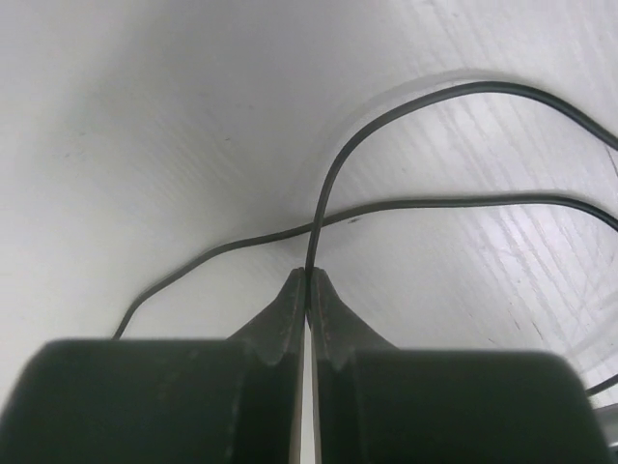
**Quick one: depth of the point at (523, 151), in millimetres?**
Depth: 130 millimetres.

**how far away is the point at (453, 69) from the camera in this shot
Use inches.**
I'd say 4.6 inches.

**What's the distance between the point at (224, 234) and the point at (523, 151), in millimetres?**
Best guess: 117 millimetres.

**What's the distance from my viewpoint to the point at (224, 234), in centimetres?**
Depth: 15.8 centimetres.

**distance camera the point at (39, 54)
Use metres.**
Estimated at 0.122 metres.

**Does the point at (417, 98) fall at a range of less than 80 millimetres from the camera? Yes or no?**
No.

